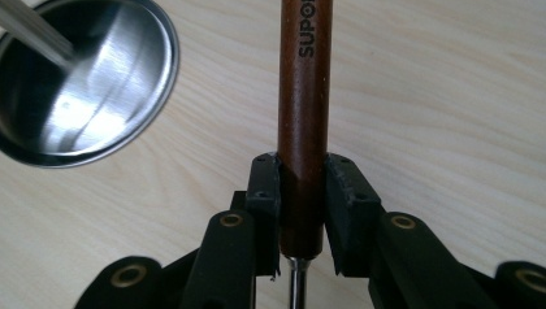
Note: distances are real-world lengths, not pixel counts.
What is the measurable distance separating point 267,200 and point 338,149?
11.1 centimetres

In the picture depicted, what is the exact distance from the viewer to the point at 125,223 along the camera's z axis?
0.17 metres

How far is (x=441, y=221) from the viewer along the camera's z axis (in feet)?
0.52

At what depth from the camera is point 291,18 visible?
85 mm

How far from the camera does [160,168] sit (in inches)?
7.10

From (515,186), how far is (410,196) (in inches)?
2.31

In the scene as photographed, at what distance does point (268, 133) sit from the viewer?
18.1cm

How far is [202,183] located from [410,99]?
141 mm

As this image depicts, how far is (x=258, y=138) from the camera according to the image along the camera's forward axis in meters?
0.18

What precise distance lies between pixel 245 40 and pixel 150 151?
101mm

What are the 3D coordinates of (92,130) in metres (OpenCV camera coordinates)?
(-0.122, -0.016, 0.191)

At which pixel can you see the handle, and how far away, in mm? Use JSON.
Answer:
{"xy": [304, 96], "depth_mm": 86}

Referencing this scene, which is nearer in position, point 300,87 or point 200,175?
point 300,87

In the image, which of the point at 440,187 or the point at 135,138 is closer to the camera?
the point at 440,187

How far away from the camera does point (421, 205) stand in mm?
160

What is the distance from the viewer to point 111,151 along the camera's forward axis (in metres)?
0.19

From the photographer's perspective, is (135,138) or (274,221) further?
(135,138)

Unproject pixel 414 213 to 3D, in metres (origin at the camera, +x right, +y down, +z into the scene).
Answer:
(0.080, 0.034, 0.160)
